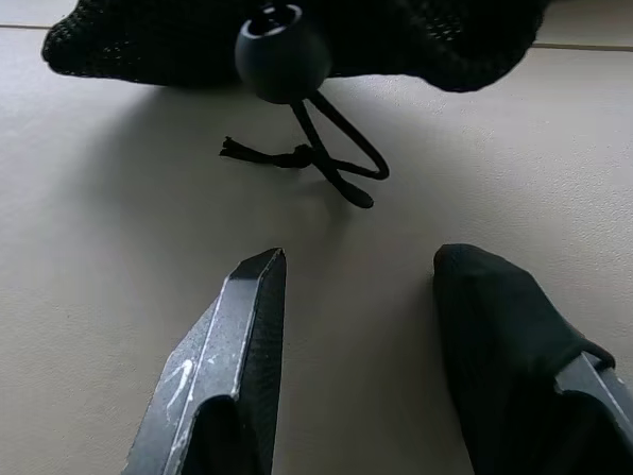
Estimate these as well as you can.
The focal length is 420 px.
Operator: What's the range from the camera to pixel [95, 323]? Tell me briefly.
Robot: From where the picture was taken, pixel [95, 323] is about 0.110 meters away.
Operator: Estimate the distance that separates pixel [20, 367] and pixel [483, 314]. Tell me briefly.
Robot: Measured in 3D, the distance from pixel [20, 367] to pixel [483, 314] is 0.110 meters.
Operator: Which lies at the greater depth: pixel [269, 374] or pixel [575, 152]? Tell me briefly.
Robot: Given pixel [269, 374] and pixel [575, 152], the farther one from the lens is pixel [575, 152].
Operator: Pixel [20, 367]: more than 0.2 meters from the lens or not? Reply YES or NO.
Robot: NO
